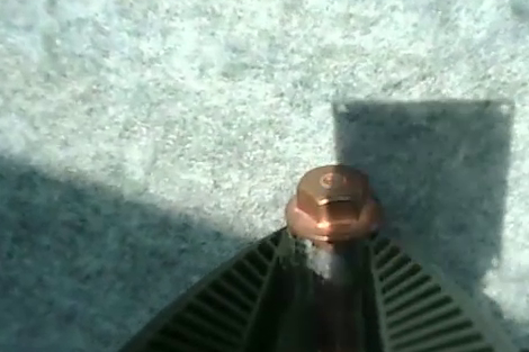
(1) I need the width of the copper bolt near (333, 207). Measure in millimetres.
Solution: 19 mm.
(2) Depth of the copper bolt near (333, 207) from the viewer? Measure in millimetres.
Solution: 102 mm.
